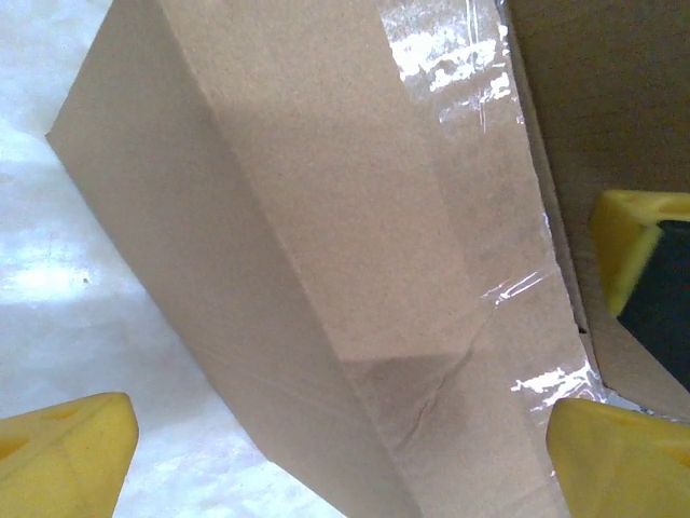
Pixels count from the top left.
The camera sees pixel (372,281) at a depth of 3.8in.
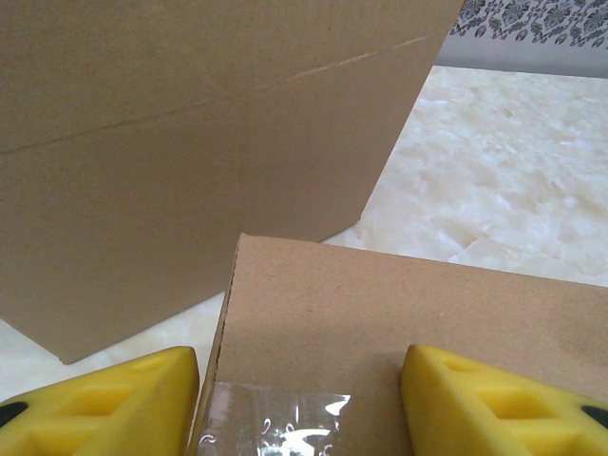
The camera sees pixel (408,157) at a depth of 14.7in.
